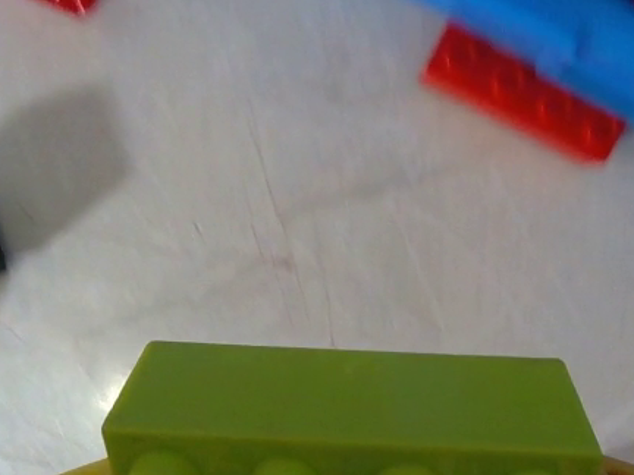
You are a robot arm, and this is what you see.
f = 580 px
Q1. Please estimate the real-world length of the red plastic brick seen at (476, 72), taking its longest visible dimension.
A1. about 2.4 in

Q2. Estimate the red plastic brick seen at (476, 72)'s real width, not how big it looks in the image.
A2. about 0.6 in

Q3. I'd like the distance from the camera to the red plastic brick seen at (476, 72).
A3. about 6.8 in

